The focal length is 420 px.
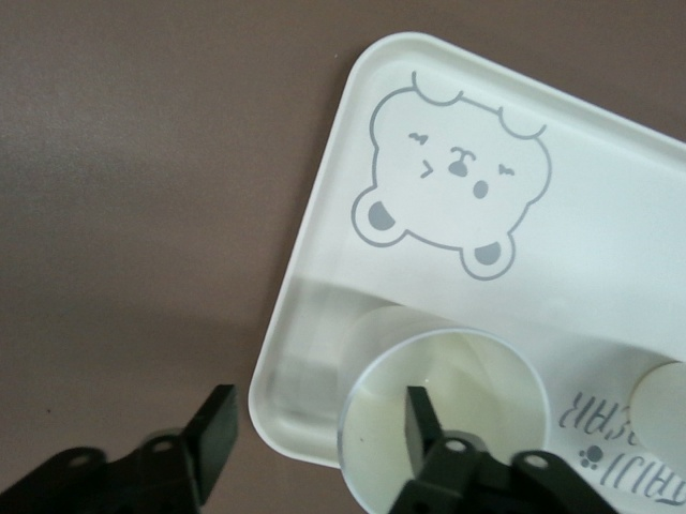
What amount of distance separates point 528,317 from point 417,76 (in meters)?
0.144

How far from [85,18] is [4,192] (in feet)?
0.293

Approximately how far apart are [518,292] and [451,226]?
0.054 meters

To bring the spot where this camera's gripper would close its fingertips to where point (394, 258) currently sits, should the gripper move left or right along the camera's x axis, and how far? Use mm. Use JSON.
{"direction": "right", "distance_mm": 36}

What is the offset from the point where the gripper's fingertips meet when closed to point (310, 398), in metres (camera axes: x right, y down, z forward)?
(-0.008, 0.009, 0.051)

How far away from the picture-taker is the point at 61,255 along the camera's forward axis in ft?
0.657

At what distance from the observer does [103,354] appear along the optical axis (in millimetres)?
208

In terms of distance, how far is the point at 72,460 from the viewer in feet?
0.338

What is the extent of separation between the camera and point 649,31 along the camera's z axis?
0.746 ft

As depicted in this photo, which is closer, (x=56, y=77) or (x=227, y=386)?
(x=227, y=386)

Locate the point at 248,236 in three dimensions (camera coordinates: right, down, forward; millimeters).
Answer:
(-50, -13, 211)

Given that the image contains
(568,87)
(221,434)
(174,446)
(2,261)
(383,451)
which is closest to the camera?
(174,446)

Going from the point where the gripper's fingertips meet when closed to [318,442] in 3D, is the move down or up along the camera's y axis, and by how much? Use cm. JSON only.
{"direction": "down", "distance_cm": 3.3}

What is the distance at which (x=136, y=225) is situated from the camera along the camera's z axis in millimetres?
203

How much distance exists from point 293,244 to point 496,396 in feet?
0.392

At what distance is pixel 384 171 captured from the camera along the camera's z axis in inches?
8.34

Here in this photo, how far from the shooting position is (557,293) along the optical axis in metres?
0.234

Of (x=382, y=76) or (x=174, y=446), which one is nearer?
(x=174, y=446)

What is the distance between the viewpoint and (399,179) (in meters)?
0.213

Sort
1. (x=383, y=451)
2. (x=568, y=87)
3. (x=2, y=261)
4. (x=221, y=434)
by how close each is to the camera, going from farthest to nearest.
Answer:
(x=568, y=87), (x=2, y=261), (x=383, y=451), (x=221, y=434)

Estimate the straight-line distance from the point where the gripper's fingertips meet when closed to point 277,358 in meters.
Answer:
0.055

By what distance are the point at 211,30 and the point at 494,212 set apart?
0.169 m

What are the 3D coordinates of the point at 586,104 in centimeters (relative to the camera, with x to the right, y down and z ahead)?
(12.4, -8.1, 21.3)

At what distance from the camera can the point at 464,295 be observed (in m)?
0.226

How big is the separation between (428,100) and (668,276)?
6.92 inches

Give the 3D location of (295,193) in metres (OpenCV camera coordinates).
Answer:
(-0.026, -0.035, 0.212)

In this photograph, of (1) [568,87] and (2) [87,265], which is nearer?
(2) [87,265]
